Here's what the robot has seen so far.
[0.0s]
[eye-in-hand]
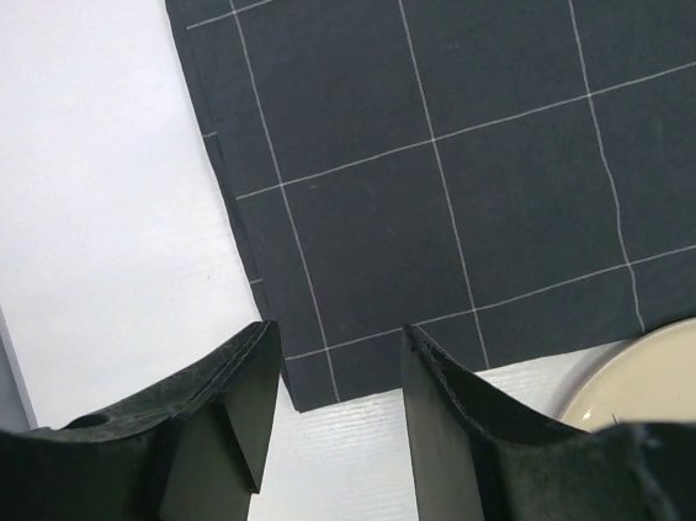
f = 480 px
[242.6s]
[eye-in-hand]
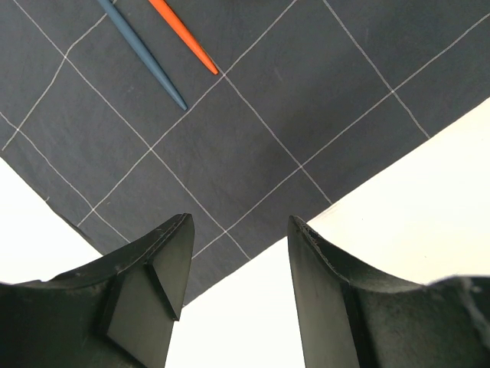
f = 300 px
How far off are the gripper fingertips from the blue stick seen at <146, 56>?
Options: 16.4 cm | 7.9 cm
16.4 cm
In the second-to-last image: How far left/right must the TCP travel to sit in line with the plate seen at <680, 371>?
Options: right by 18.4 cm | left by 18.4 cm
right by 18.4 cm
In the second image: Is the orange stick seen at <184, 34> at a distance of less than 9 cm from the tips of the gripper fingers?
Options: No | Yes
No
